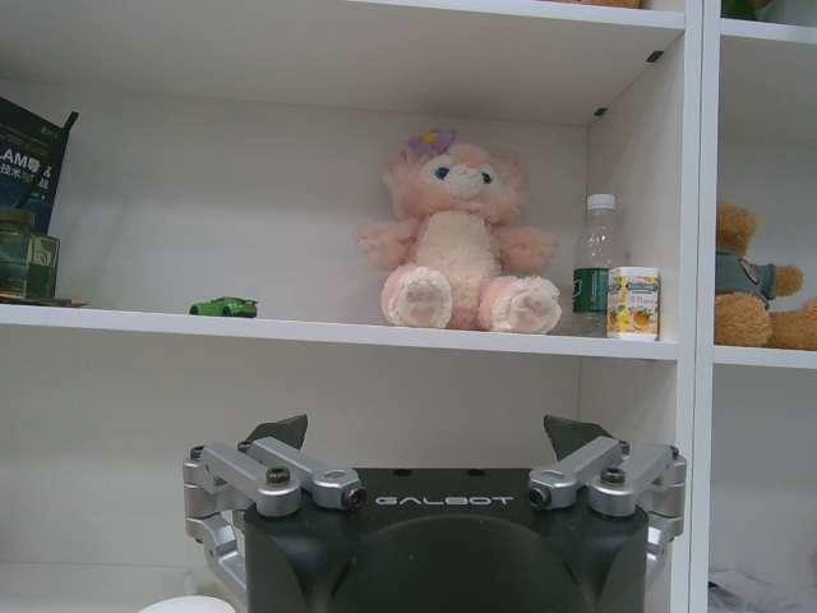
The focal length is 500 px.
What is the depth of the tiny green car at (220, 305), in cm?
58.6
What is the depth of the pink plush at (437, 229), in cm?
62.0
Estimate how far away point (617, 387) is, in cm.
62.3
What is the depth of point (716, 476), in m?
0.741
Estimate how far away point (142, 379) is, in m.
0.701
